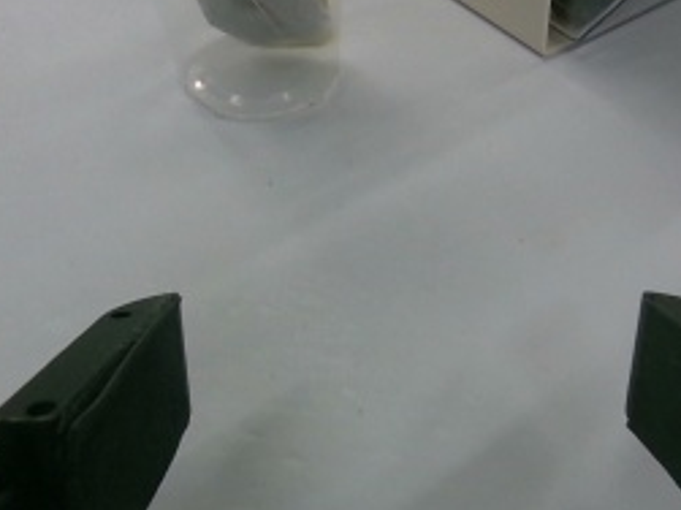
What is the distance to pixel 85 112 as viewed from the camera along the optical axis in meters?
0.180

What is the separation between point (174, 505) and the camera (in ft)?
0.362

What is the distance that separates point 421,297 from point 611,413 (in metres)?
0.048

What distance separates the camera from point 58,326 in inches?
5.30

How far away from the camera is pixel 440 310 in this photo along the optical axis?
13.6cm

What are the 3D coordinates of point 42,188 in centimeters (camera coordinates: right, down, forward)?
(-7.9, -1.8, 16.1)

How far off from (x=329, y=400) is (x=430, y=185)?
68mm

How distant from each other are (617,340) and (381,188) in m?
0.071

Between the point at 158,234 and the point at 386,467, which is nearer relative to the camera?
the point at 386,467

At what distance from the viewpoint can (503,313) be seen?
0.136 m

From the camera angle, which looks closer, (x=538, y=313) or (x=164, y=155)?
(x=538, y=313)

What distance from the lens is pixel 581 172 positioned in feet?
0.539

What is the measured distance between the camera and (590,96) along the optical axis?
0.185 m

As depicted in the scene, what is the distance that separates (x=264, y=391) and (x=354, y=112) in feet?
0.305

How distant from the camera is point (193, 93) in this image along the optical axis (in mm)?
180

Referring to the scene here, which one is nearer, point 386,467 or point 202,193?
point 386,467

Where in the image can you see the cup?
[264,31]

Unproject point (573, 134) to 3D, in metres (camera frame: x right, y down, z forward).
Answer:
(0.070, -0.036, 0.174)
